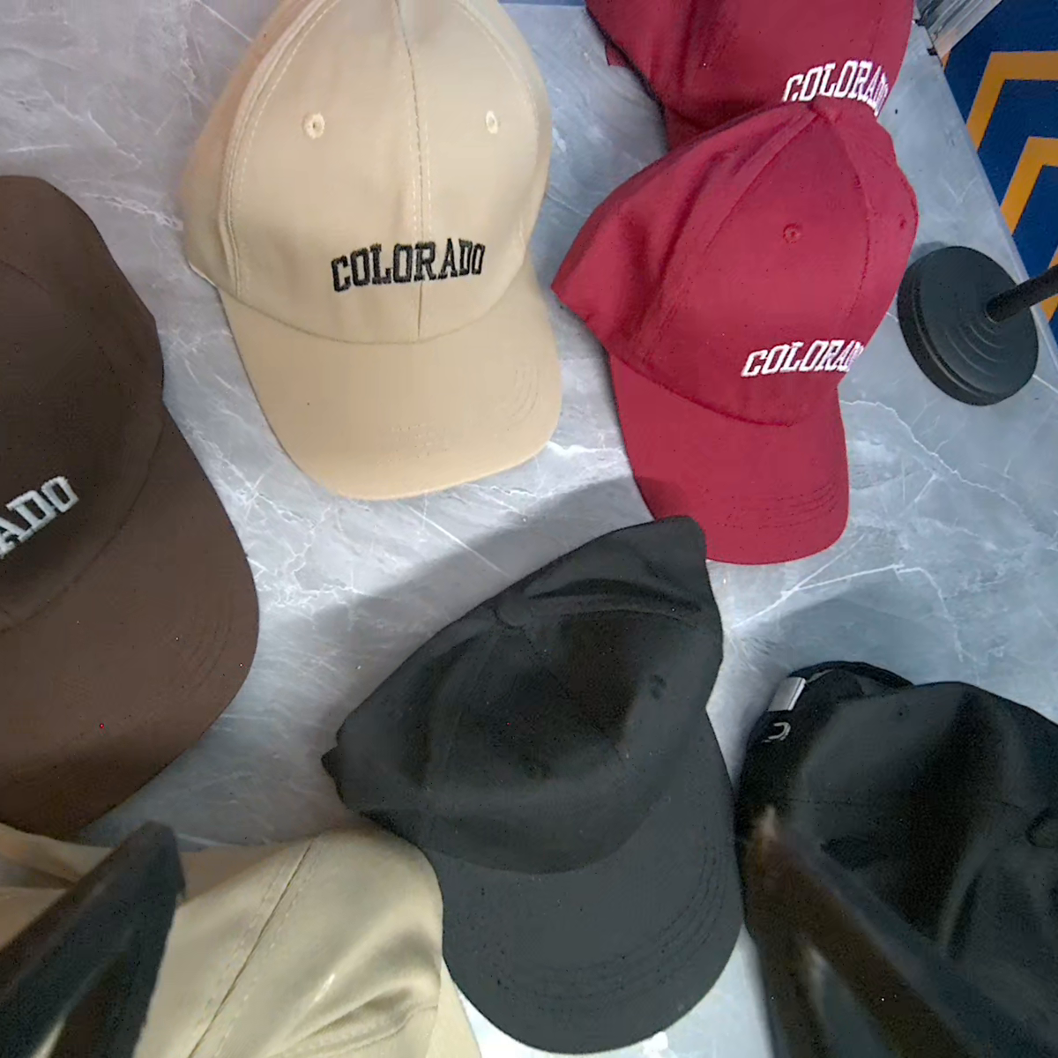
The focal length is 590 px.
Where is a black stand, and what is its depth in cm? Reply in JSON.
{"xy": [965, 317], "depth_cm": 42.5}
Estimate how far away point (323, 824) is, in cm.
27.6
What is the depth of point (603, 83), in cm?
41.3
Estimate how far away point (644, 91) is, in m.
0.421
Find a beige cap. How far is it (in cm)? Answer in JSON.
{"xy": [372, 156], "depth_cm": 24.9}
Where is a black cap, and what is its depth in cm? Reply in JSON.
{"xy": [530, 751], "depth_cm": 23.0}
